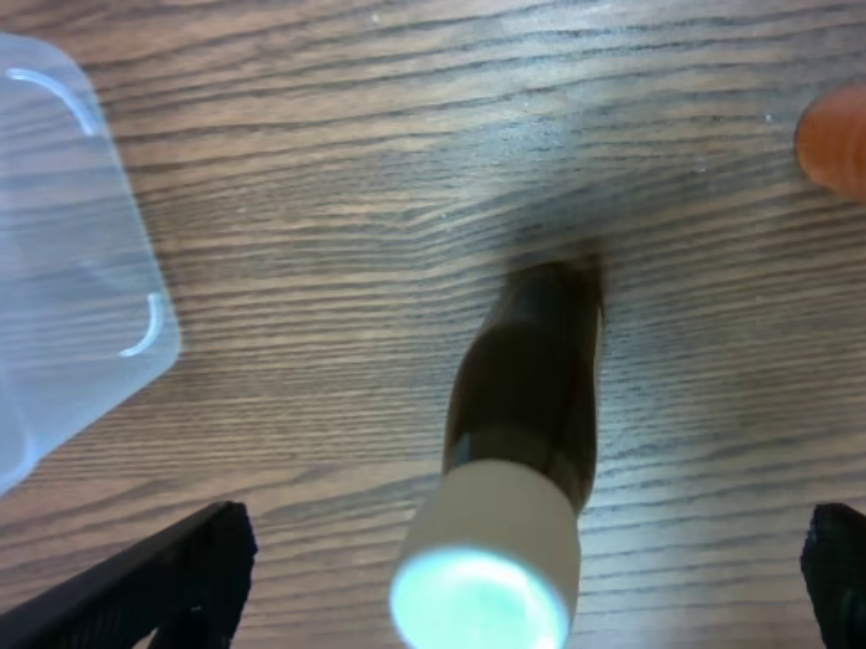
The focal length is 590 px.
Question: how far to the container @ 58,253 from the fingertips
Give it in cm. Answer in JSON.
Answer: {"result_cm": 20.5}

